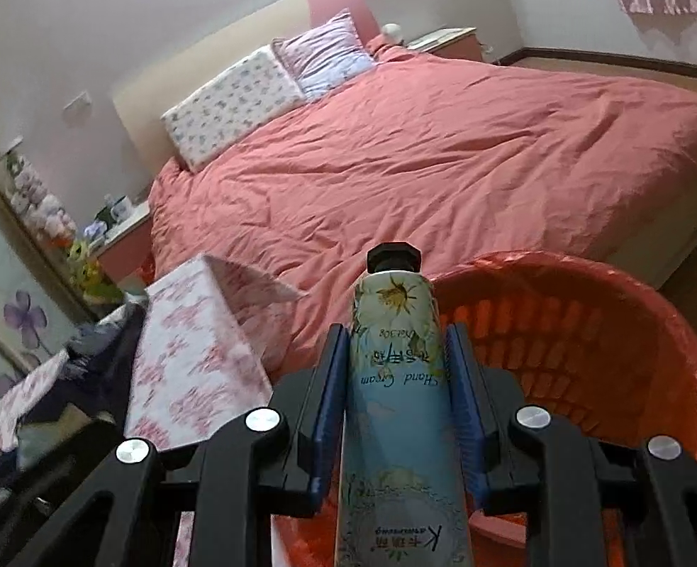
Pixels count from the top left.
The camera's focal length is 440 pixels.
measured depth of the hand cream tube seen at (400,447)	91 mm
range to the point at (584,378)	330 mm
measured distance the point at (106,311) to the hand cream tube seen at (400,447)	2552 mm
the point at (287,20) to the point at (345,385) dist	2379 mm
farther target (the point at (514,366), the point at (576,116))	the point at (576,116)
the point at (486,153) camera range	960 mm
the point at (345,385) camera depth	107 mm
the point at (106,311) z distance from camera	2223 mm
